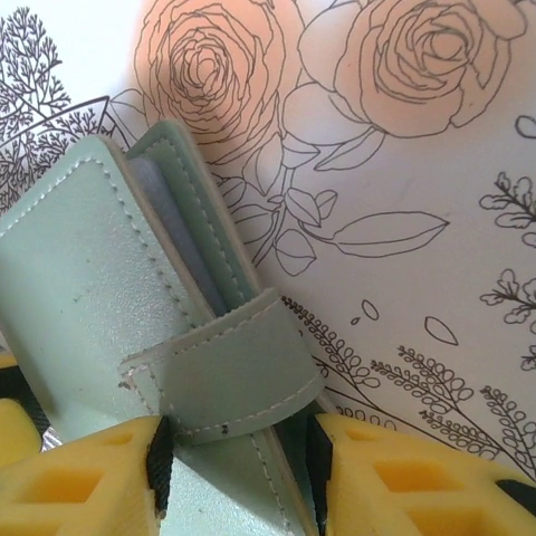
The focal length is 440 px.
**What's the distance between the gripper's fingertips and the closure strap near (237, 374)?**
2.1 centimeters

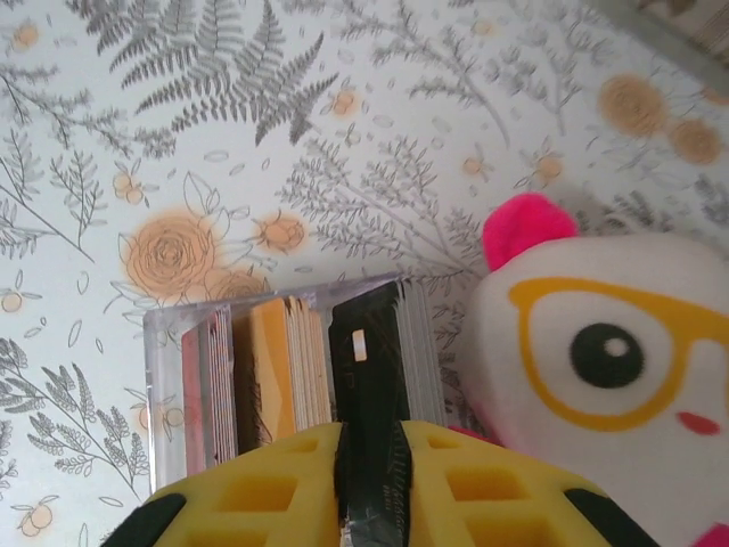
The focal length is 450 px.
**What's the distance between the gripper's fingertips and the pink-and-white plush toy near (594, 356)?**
8.6 centimeters

